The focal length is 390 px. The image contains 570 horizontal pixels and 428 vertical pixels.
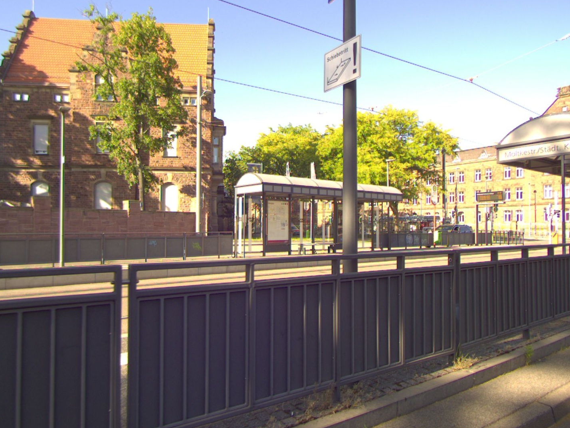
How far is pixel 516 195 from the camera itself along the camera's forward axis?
73.7 meters

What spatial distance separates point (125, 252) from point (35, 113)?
1001 inches

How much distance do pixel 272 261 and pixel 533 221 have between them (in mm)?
70514

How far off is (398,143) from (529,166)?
33.6 meters

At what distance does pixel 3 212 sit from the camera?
58.0 ft

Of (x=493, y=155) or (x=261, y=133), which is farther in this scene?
(x=261, y=133)

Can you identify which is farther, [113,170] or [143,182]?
[113,170]

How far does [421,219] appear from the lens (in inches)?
2549

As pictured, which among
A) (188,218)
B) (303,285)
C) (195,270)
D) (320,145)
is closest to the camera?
(303,285)

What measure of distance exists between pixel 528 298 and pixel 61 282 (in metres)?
9.52

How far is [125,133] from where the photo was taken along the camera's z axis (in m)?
25.4

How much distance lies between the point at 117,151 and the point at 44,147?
14114 mm

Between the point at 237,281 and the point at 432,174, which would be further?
the point at 432,174

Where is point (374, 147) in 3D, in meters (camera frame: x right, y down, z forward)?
(8.52, -6.10, 38.91)

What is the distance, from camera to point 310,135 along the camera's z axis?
47.9 meters

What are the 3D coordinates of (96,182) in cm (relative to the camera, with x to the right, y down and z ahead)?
(-1552, -245, 3136)

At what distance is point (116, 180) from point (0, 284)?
24.3 m

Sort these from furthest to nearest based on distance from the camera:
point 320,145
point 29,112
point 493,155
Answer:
point 320,145 > point 29,112 > point 493,155

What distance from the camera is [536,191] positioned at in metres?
70.0

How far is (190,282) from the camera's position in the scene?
9691mm

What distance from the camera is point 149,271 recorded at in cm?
1089

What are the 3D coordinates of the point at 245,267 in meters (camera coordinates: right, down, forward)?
(-1.33, 1.68, 12.95)

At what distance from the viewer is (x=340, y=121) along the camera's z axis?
2.96 meters
